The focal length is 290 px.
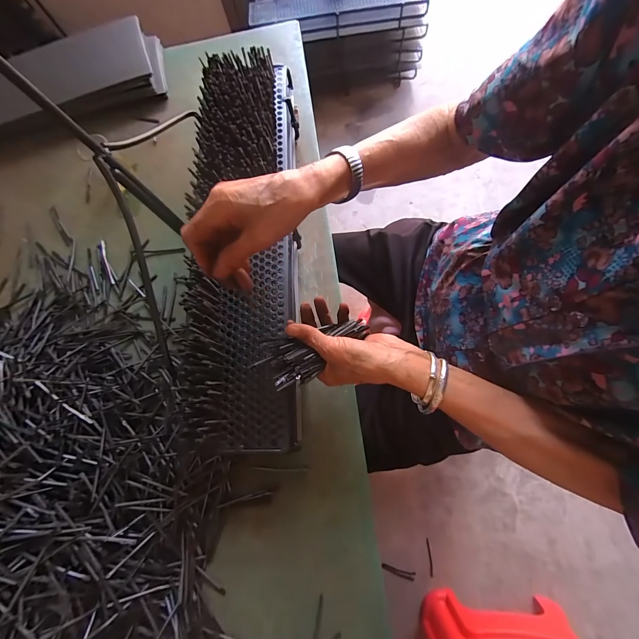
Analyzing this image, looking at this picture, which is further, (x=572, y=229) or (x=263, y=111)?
(x=263, y=111)

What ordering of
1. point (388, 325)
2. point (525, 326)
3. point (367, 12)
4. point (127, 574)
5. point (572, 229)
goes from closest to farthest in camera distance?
point (572, 229)
point (525, 326)
point (127, 574)
point (388, 325)
point (367, 12)

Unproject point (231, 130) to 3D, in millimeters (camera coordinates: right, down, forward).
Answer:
(-129, -275, 428)

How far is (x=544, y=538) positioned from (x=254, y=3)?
83.39 inches

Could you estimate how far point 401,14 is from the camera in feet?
3.56

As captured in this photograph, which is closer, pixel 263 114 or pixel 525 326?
pixel 525 326

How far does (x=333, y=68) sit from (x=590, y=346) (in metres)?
1.39

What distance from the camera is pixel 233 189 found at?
25.1 cm

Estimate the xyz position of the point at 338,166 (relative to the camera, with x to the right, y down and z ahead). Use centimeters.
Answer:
(1.9, -14.8, 28.6)

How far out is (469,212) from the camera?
1.20 m

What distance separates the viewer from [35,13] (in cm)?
105.1

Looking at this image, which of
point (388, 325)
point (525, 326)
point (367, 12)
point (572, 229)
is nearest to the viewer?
point (572, 229)

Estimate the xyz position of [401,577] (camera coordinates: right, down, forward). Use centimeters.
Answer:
(23.9, 75.8, 86.2)

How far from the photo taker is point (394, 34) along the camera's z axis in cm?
113.4

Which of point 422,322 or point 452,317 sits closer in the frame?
point 452,317

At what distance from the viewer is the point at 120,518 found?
0.38m

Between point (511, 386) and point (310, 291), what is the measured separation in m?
0.30

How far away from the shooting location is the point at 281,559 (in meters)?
0.39

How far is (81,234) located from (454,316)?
26.26 inches

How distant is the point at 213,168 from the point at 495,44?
1.66m

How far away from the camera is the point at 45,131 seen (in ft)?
1.92

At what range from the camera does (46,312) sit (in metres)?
0.50

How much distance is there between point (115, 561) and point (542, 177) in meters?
0.62
